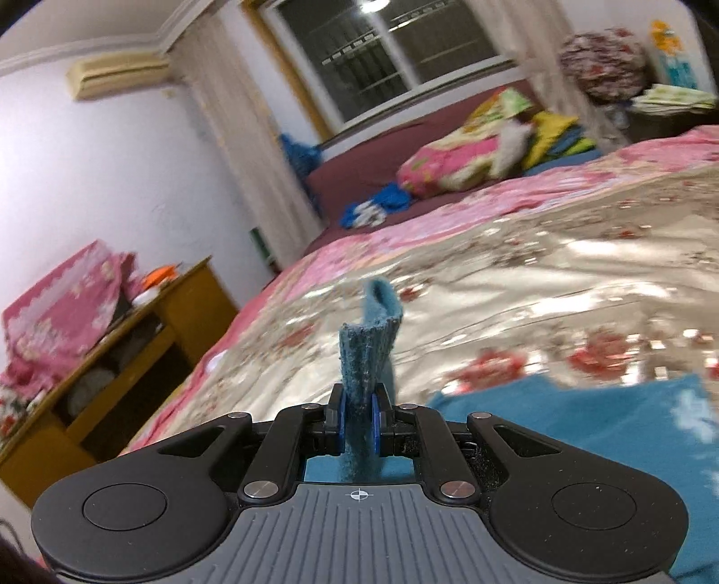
Input: which one closer to camera, the spot at pixel (x=551, y=232) or the spot at pixel (x=168, y=242)?
Output: The spot at pixel (x=551, y=232)
Input: Who's closer to the camera, the spot at pixel (x=292, y=49) or the spot at pixel (x=639, y=214)?
Output: The spot at pixel (x=639, y=214)
Input: Determine whether the spot at pixel (x=418, y=201) is positioned at a distance of less than 0.8 metres from the camera.
Output: No
Input: What depth does the camera see the spot at pixel (x=141, y=259) at?
Output: 1.6 metres
